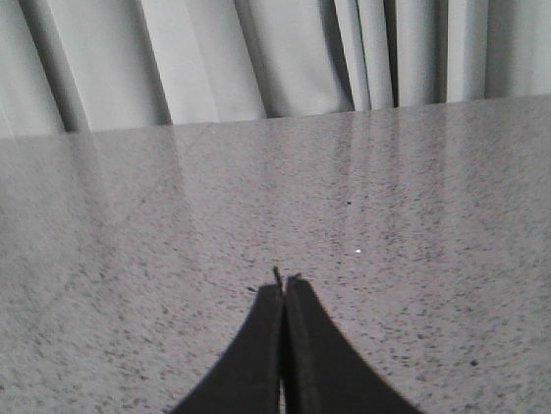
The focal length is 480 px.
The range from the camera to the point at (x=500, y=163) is 15.7 inches.
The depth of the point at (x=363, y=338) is 9.5 inches.
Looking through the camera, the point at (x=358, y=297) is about 10.6 inches away.
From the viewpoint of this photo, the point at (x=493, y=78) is 23.2 inches away.
